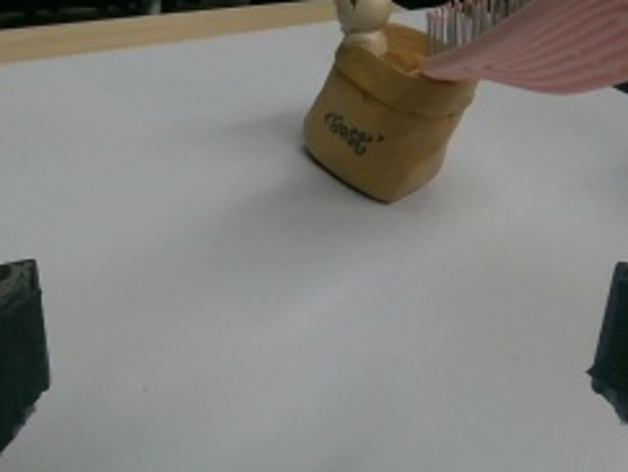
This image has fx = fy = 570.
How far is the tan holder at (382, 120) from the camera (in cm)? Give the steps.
Actual size ≈ 7.4 cm
Edges: (325, 81), (447, 139)
Size in pixels = √((447 - 325)² + (139 - 81)²) = 135 px
Depth = focal length · actual size / size in pixels = 570 · 7.4 / 135 = 31.2 cm
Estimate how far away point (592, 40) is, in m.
0.197
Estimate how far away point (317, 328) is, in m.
0.243
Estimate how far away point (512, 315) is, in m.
0.277
